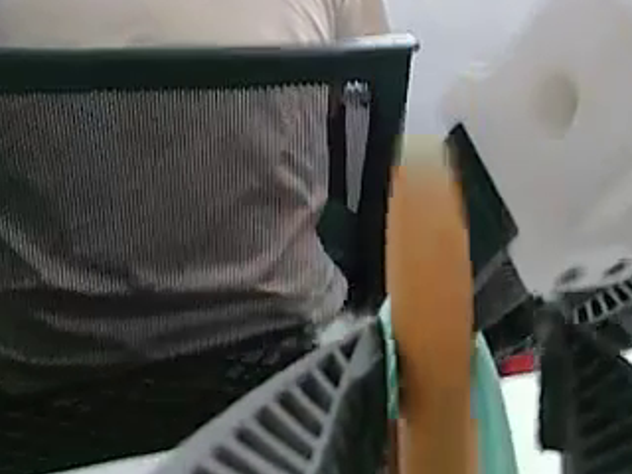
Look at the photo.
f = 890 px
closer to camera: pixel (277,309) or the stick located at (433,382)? stick located at (433,382)
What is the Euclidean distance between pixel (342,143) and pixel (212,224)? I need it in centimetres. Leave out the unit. 13.2
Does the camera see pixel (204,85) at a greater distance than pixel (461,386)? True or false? True
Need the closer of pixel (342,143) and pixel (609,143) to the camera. pixel (609,143)
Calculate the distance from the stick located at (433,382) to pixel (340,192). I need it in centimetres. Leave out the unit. 68.0
